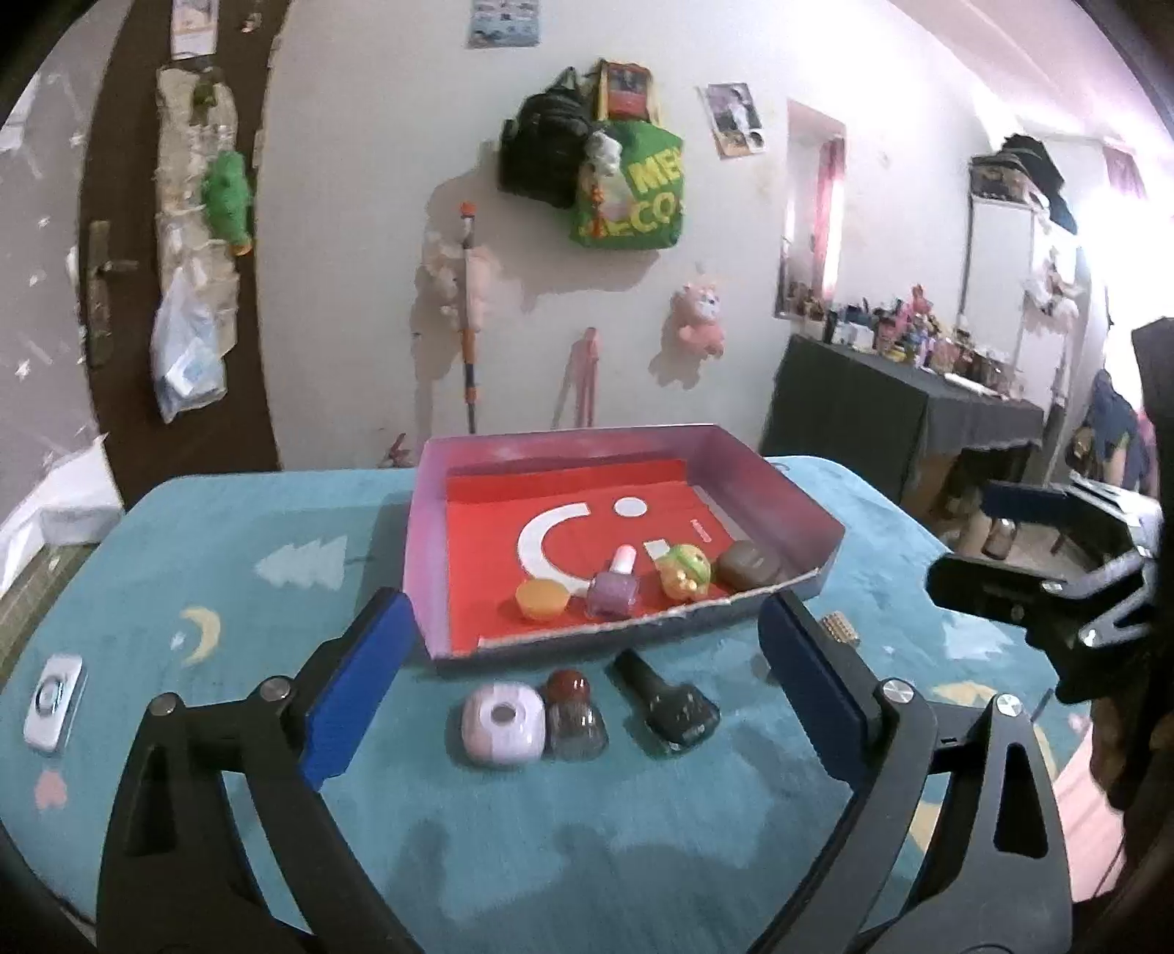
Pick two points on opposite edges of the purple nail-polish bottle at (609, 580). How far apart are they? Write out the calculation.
Real size ≈ 3.3 cm
Endpoints: (593, 580), (638, 581)
Size in pixels = √((638 - 593)² + (581 - 580)²) = 45 px
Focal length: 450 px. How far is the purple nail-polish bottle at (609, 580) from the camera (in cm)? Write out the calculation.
Distance from the camera = focal length · real size / size in pixels = 450 · 3.3 / 45 = 33.0 cm
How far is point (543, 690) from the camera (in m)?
0.251
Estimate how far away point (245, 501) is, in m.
0.403
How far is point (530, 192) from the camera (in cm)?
105.3
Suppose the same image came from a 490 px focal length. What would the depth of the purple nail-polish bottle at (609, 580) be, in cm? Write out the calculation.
Distance from the camera = focal length · real size / size in pixels = 490 · 3.3 / 45 = 35.9 cm
